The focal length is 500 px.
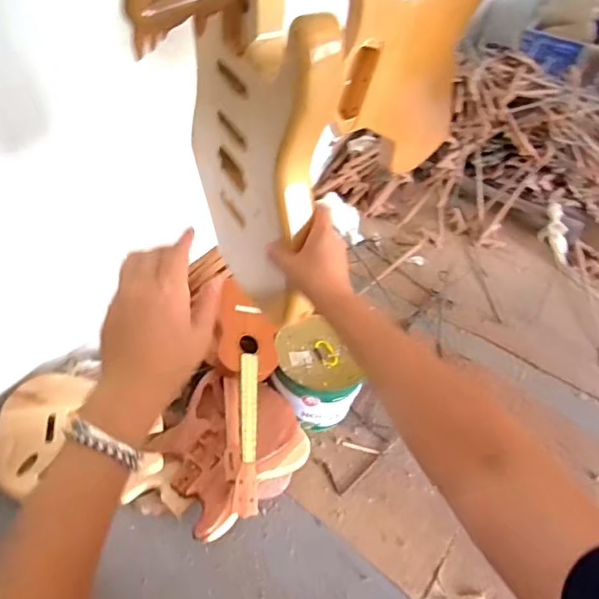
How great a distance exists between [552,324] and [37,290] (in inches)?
72.72

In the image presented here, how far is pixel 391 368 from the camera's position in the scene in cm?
46.3

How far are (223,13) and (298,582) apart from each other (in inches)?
50.74

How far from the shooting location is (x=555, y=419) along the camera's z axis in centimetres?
175.1

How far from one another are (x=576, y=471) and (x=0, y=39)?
6.163 ft

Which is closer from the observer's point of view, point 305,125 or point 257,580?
point 305,125

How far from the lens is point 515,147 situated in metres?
2.465

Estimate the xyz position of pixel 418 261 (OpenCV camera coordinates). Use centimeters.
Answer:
(50.7, -16.9, 225.5)

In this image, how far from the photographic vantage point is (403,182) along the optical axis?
2460mm

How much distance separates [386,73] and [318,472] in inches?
44.35

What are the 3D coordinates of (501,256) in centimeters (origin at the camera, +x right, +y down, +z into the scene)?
(88.7, -19.7, 235.5)

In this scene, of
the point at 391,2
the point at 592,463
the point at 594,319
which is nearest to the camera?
the point at 391,2

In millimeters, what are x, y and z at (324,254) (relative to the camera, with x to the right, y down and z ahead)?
(24, -48, 526)

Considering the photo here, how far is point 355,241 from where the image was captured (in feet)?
7.433

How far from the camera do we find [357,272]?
2.106 m

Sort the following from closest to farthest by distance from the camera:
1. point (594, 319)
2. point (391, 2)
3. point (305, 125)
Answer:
point (305, 125) → point (391, 2) → point (594, 319)

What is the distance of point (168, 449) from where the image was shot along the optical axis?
1.356 meters

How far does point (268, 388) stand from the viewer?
1.529 m

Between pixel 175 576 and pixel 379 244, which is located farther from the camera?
pixel 379 244

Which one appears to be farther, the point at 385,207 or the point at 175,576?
the point at 385,207

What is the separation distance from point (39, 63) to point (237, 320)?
827 millimetres

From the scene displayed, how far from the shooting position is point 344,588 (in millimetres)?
1320

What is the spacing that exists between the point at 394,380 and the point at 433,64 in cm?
62.1
